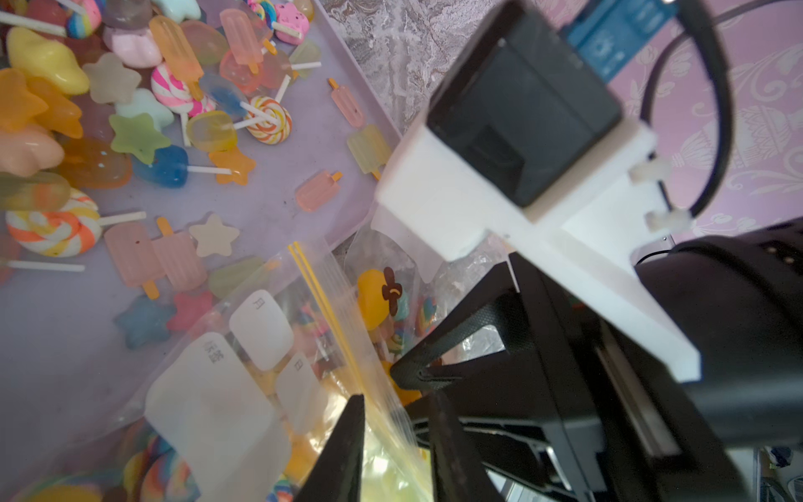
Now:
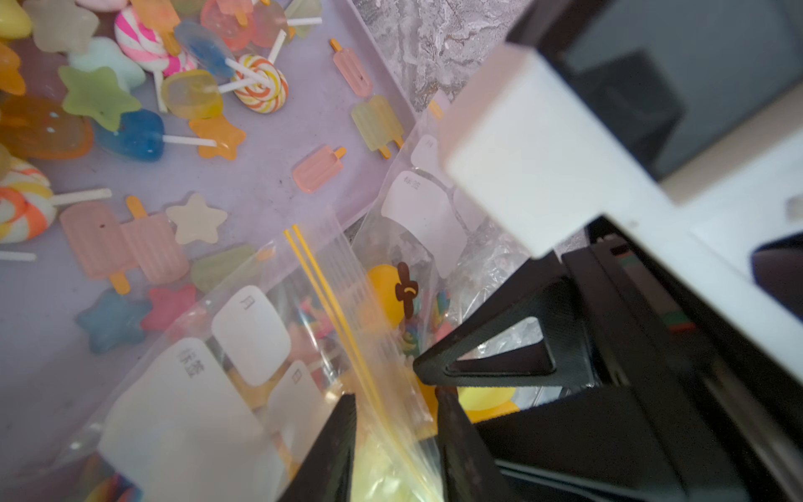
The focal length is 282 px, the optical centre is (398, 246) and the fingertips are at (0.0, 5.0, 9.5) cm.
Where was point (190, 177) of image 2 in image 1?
[209, 200]
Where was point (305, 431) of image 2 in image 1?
[306, 412]
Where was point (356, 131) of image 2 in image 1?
[351, 157]
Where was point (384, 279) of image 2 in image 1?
[372, 283]
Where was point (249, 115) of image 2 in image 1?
[259, 146]
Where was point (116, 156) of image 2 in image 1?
[149, 184]
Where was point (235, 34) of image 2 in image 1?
[247, 80]
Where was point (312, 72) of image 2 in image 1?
[312, 108]
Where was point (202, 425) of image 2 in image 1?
[223, 402]
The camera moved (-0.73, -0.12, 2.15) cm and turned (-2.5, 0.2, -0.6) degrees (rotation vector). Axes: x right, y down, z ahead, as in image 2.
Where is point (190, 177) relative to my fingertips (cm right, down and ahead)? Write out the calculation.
In image 1: (209, 200)
Lens distortion: small
Corrected for the turn = (209, 200) rotated by (2.5, -0.2, 0.6) degrees = (207, 185)
Parallax in x = 207 - 190 = 17 px
Pixels from centre = 207 - 398 = -191 px
Depth = (focal length * move right - pixels from centre * move ahead) / parallax = (282 * (-0.73) - (-191) * 2.15) / 17 = (-205.86 - (-410.65)) / 17 = 204.79 / 17 = 12.0 cm
Right of the camera ≈ -8.8 cm
Down from the camera ≈ -2.8 cm
From the fingertips = (right, down, depth) - fingertips = (-8.8, -2.8, 12.0) - (0.0, 5.0, 9.5) = (-8.8, -7.8, 2.5) cm
Between the fingers? no
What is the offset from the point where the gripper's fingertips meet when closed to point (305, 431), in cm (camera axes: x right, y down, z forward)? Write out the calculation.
In image 1: (306, 412)
Lens distortion: small
Corrected for the turn = (306, 412) rotated by (2.5, -0.2, 0.6) degrees = (306, 395)
Parallax in y = 395 - 431 = -36 px
Pixels from centre = 395 - 246 = 149 px
Depth = (focal length * move down - pixels from centre * move ahead) / parallax = (282 * (-0.12) - 149 * 2.15) / (-36) = (-33.84 - 320.35) / (-36) = -354.19 / (-36) = 9.8 cm
Right of the camera ≈ -3.3 cm
Down from the camera ≈ 6.1 cm
From the fingertips = (right, down, depth) - fingertips = (-3.3, 6.1, 9.8) - (0.0, 5.0, 9.5) = (-3.3, 1.1, 0.3) cm
Between the fingers? maybe
